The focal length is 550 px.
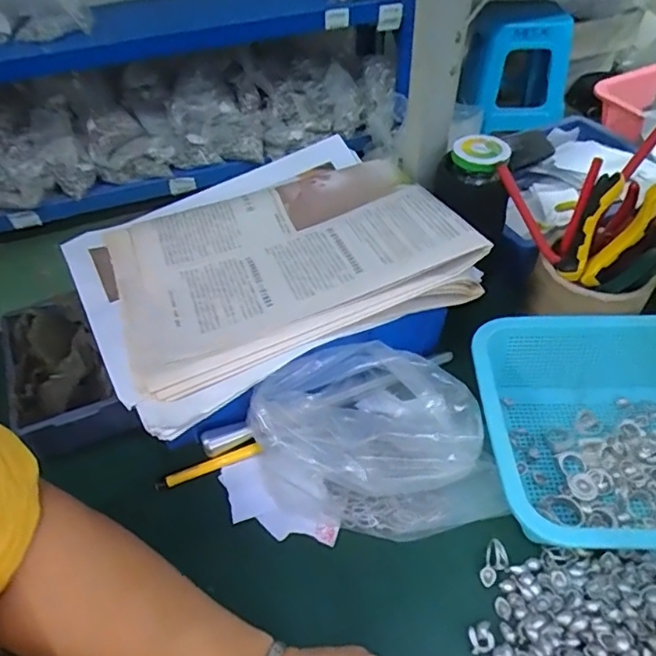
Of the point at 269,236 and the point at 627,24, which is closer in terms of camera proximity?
the point at 269,236

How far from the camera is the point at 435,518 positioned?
1.397ft

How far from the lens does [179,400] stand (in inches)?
15.26

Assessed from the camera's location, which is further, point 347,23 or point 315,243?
point 347,23

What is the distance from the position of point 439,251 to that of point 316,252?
0.339 feet

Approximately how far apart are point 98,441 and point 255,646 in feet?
0.81

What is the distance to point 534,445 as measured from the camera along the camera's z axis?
18.07 inches

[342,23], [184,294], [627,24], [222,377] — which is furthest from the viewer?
[627,24]

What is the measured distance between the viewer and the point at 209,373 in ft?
1.30

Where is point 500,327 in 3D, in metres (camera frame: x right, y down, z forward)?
(0.146, 0.000, 0.461)

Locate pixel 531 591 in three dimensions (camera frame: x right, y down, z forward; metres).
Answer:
(0.141, 0.183, 0.379)

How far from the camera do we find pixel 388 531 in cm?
41.9

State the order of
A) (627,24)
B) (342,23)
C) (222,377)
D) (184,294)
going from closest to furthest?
(222,377), (184,294), (342,23), (627,24)

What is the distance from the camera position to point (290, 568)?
40.2 cm

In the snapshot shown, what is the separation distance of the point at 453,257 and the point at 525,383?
0.14 meters

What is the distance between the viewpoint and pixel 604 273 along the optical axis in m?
0.46

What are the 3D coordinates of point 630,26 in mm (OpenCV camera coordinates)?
(1123, -1120, 2031)

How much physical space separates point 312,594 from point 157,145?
2459 millimetres

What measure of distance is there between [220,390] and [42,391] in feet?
0.60

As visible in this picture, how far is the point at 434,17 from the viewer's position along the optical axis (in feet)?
1.43

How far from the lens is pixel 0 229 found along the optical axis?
7.874 ft

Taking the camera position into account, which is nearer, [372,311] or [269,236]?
[372,311]

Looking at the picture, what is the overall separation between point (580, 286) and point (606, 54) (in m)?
2.10
